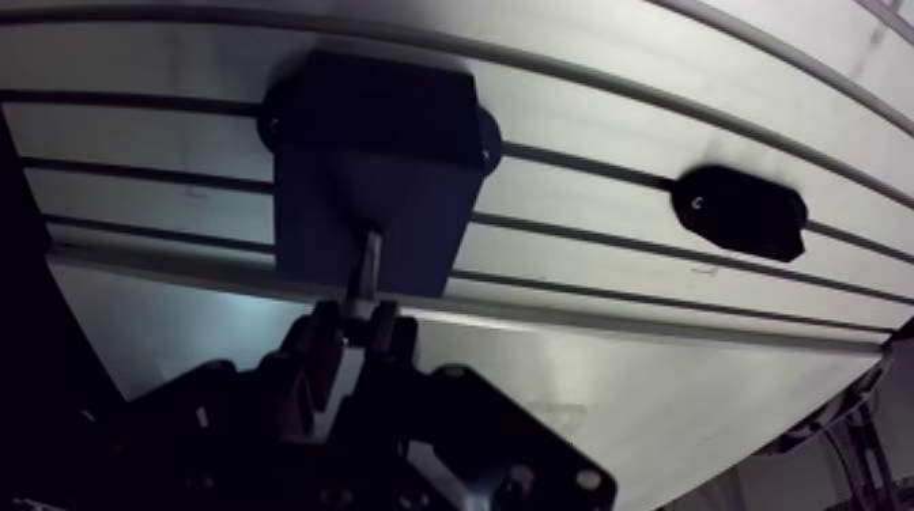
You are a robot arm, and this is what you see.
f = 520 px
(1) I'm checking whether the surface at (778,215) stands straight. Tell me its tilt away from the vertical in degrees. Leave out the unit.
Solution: 24
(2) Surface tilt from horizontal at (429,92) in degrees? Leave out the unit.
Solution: 86
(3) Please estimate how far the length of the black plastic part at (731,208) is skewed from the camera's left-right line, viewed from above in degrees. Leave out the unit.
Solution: 0
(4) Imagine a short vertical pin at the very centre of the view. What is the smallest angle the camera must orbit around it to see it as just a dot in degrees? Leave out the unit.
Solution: 46
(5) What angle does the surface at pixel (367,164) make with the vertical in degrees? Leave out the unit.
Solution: 87
